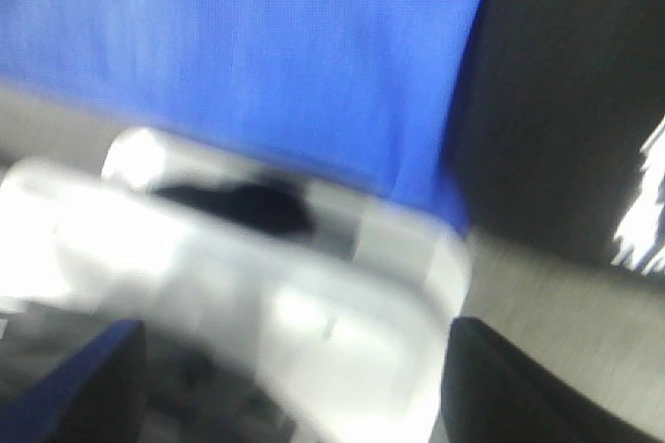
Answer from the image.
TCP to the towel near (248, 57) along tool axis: 17 cm
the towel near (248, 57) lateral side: Left
